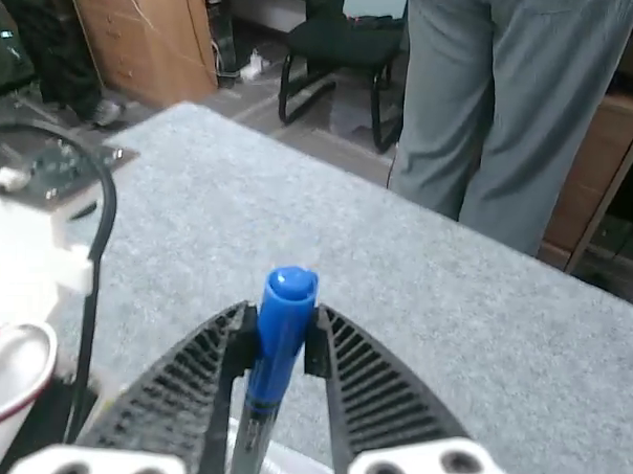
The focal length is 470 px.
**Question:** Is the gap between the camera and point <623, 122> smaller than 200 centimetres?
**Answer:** yep

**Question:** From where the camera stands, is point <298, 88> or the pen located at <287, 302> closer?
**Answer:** the pen located at <287, 302>

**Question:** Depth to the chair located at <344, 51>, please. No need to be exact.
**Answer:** 144 centimetres

